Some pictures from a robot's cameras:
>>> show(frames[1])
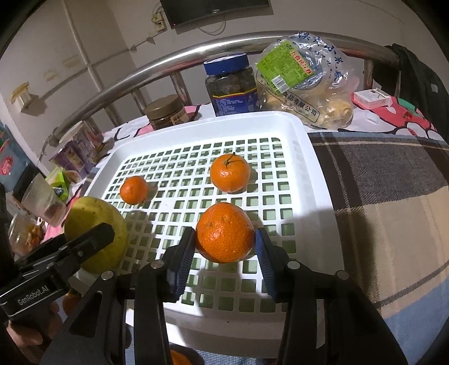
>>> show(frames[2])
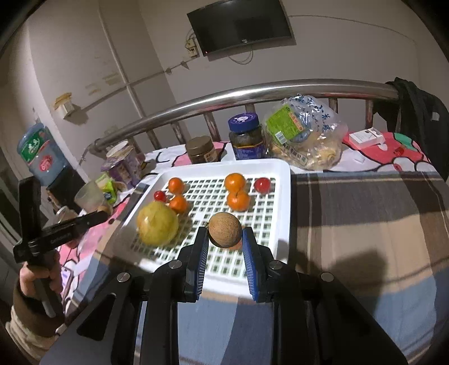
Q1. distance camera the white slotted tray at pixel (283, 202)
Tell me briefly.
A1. About 250 mm from the camera.

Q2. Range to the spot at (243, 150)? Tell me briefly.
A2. Depth: 345 mm.

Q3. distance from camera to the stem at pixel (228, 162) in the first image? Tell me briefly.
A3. 159 mm from the camera.

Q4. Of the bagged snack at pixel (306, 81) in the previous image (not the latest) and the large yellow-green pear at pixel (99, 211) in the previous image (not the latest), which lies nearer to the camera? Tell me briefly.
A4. The large yellow-green pear is in front.

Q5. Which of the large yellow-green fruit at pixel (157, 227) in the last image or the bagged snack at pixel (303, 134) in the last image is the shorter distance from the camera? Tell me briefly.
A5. That would be the large yellow-green fruit.

